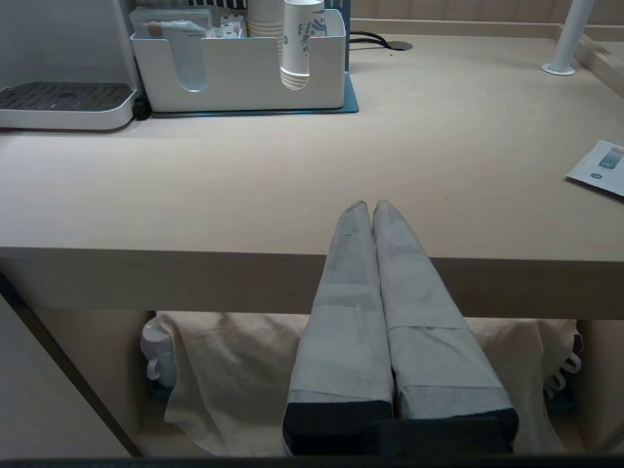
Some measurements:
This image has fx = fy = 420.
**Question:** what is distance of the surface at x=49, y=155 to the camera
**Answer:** 54.0 centimetres

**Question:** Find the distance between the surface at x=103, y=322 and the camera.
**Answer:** 63.5 centimetres

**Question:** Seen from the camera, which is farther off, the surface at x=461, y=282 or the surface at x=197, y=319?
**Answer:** the surface at x=197, y=319

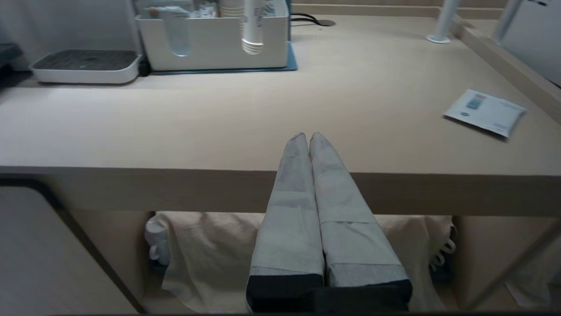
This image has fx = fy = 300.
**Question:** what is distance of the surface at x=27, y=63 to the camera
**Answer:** 58.6 centimetres

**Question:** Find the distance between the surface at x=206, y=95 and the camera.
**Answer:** 54.2 centimetres

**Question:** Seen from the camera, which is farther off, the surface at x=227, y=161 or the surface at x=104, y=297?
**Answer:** the surface at x=104, y=297

